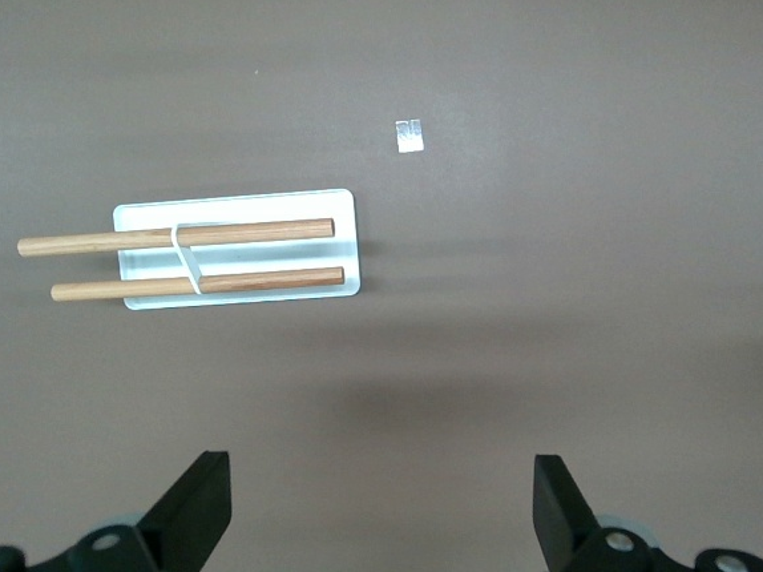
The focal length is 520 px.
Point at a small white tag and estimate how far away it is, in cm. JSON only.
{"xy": [411, 137], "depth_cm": 50.5}
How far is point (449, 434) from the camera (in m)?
0.533
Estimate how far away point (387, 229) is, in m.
0.514
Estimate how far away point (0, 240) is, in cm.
51.9
